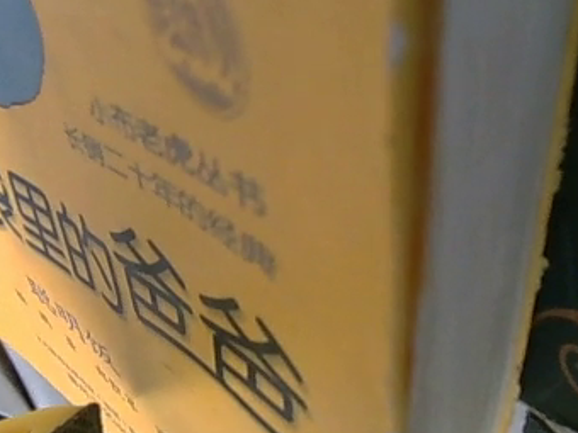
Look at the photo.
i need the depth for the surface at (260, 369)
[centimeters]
6.8
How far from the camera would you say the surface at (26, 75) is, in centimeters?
7.2
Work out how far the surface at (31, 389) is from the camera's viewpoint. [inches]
8.1
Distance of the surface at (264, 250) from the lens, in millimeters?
58
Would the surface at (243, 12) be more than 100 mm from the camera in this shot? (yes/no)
no
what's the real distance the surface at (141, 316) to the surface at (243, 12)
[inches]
1.9
